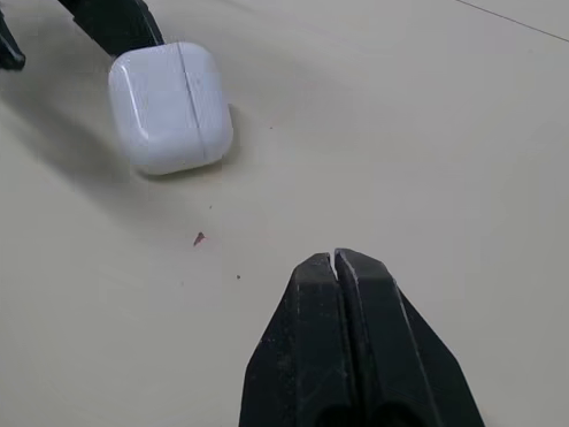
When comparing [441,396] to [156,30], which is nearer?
[441,396]

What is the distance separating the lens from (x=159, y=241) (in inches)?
6.88

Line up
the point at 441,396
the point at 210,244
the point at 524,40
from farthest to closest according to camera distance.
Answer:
1. the point at 524,40
2. the point at 210,244
3. the point at 441,396

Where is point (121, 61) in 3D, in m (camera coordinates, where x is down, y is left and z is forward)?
(-0.062, 0.067, 0.185)

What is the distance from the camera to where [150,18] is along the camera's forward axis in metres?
0.21

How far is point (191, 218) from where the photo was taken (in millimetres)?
181

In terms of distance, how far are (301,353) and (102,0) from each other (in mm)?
203

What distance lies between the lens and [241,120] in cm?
21.8

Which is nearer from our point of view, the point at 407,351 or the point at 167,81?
the point at 407,351

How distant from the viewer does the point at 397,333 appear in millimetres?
66

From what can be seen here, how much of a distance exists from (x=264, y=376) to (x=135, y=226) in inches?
5.14

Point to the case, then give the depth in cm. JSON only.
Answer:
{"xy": [170, 108], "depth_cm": 18.3}

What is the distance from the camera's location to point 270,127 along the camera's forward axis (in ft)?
0.71

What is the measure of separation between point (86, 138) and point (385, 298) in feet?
0.59

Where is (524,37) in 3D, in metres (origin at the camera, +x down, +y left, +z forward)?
(-0.104, -0.142, 0.261)

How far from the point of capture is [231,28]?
0.867 feet

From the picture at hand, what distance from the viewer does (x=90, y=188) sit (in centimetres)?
19.0

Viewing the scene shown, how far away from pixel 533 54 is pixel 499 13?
0.144 feet
